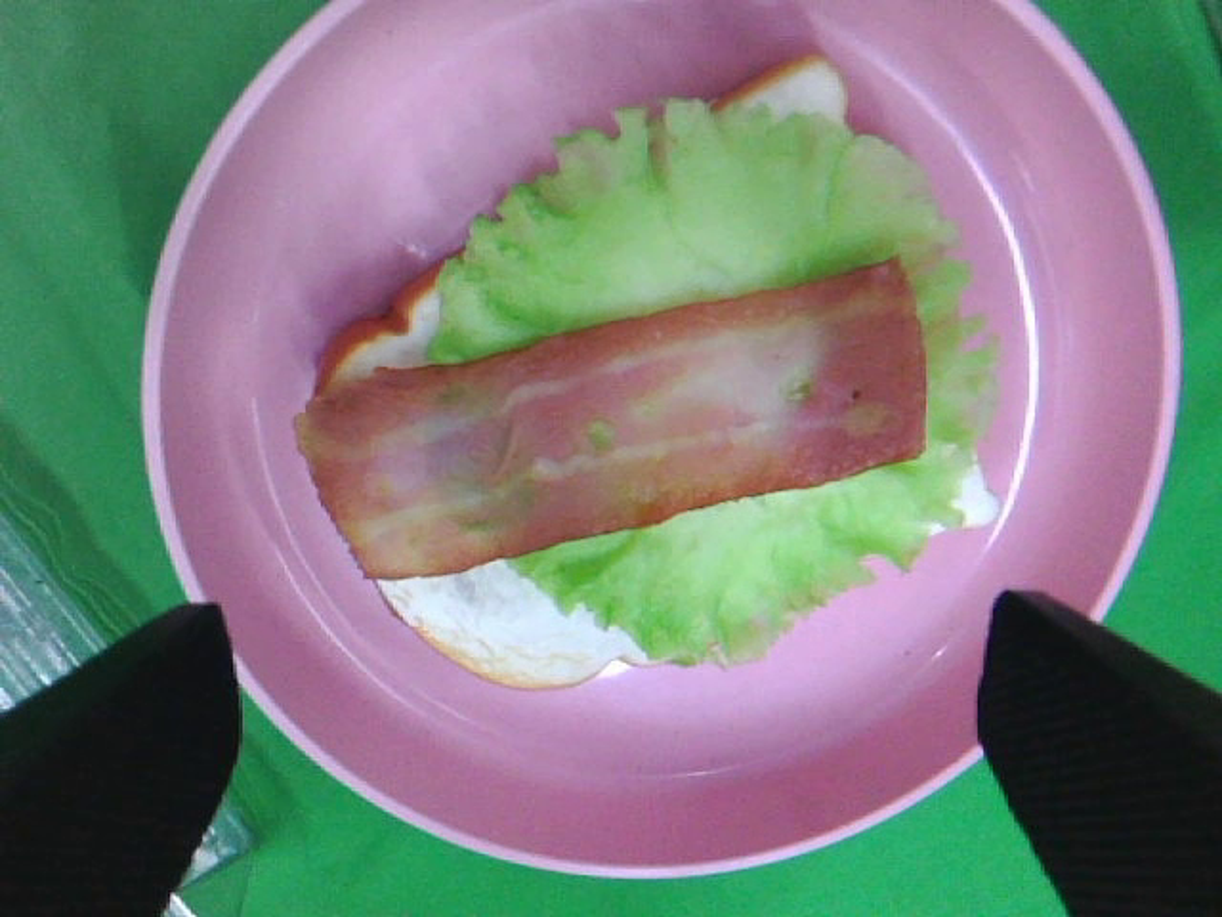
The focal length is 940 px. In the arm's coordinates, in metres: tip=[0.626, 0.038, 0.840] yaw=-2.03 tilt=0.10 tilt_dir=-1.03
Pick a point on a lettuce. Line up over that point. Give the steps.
Lettuce: pixel (701, 201)
Going straight down, the gripper lands at: (580, 473)
Gap right in the image ≈ 0.023 m
Gap up in the image ≈ 0.055 m
Image right, in the arm's axes = (cos(yaw), sin(yaw)) = (cos(-2.03), sin(-2.03)) = (-0.443, -0.896)
Image up, in the arm's axes = (-sin(yaw), cos(yaw)) = (0.896, -0.443)
Move = gap right × image right + gap up × image up = 0.023 × (-0.443, -0.896) + 0.055 × (0.896, -0.443) = (0.039, -0.045) m
Target = tip + move = (0.626, 0.038) + (0.039, -0.045) = (0.665, -0.007) m
Distance to move = √(0.039² + (-0.045)²) = 0.060 m
Lined up before moving (within 0.02 m)? 0.060 ≥ 0.02, so no
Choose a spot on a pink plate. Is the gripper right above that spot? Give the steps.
Pink plate: pixel (396, 115)
Going straight down, the gripper lands at: (580, 473)
Gap right in the image ≈ -0.036 m
Gap up in the image ≈ 0.069 m
Image right, in the arm's axes = (cos(yaw), sin(yaw)) = (cos(-2.03), sin(-2.03)) = (-0.443, -0.896)
Image up, in the arm's axes = (-sin(yaw), cos(yaw)) = (0.896, -0.443)
Move = gap right × image right + gap up × image up = -0.036 × (-0.443, -0.896) + 0.069 × (0.896, -0.443) = (0.078, 0.002) m
Target = tip + move = (0.626, 0.038) + (0.078, 0.002) = (0.704, 0.040) m
Distance to move = √(0.078² + 0.002²) = 0.078 m
Lined up (within 0.02 m)? 0.078 ≥ 0.02, so no
